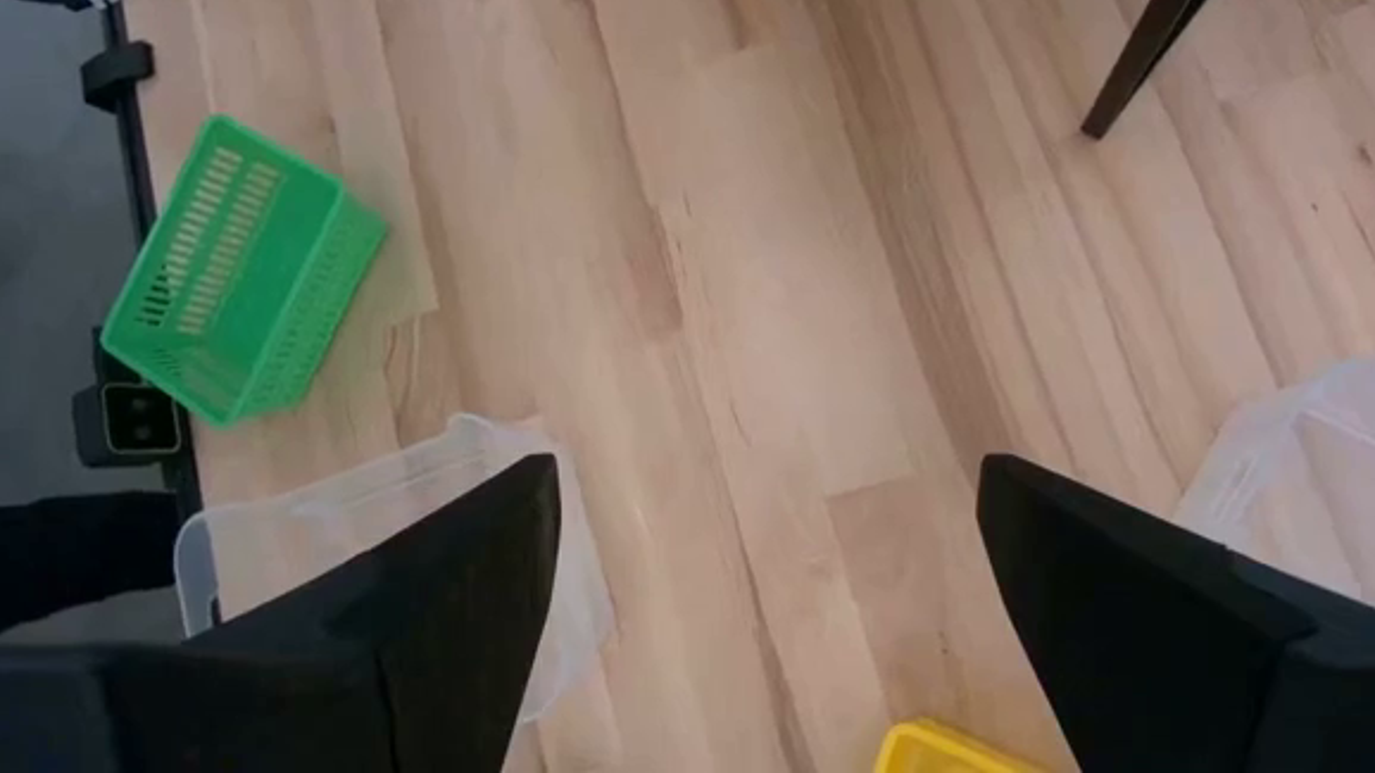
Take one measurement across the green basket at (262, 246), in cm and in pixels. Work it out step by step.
Actual span ≈ 12.1 cm
Edges: (151, 236), (334, 327)
Apparent span = sqrt((334 - 151)^2 + (327 - 236)^2) = 204 px
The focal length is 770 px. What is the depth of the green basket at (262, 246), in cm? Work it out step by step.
Distance from the camera = focal length * actual span / apparent span = 770 * 12.1 / 204 = 45.7 cm
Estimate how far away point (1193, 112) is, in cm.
36.0
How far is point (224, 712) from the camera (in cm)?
4.2
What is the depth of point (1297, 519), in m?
0.33
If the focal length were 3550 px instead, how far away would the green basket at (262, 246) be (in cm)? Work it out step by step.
Distance from the camera = focal length * actual span / apparent span = 3550 * 12.1 / 204 = 210.6 cm
